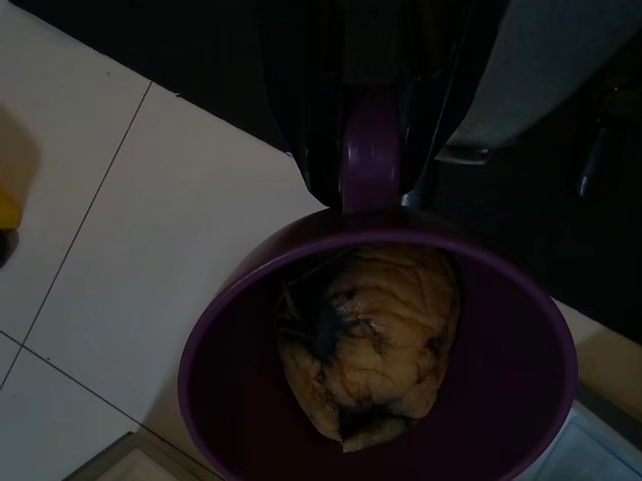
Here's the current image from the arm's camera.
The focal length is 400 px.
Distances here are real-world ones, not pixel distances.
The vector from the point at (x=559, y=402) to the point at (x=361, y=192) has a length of 0.09 m.
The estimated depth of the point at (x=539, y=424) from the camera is 0.12 m.
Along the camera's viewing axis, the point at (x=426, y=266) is 0.13 m out.
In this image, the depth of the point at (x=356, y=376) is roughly 0.13 m.
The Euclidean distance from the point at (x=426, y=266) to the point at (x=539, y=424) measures 0.06 m.
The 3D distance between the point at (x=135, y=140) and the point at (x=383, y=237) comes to 0.76 m.
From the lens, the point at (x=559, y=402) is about 0.11 m away.
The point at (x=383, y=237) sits 0.07 m from the camera.
